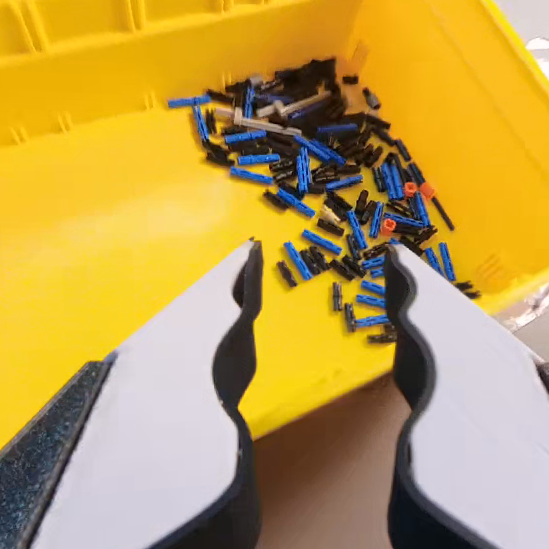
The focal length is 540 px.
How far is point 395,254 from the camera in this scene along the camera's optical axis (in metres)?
0.127

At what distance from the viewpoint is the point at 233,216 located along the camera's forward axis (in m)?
0.300

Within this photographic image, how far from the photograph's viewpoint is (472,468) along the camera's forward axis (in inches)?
2.81

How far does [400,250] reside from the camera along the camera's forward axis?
0.433 ft

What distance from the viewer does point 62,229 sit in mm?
288

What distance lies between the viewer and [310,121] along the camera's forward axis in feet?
1.080

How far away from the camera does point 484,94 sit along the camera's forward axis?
0.867 ft

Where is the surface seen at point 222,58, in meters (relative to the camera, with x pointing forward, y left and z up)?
(0.317, 0.026, 0.120)

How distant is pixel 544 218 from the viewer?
253 millimetres

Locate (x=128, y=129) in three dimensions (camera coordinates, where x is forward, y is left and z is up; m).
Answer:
(0.315, 0.078, 0.079)

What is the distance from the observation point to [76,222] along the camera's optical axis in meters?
0.290
